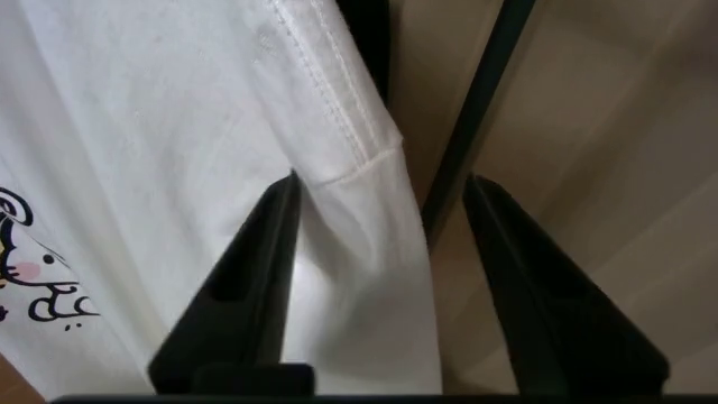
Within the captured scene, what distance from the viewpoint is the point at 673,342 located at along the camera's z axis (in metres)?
0.55

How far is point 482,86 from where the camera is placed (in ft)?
0.87

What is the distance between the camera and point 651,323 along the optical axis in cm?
56.0
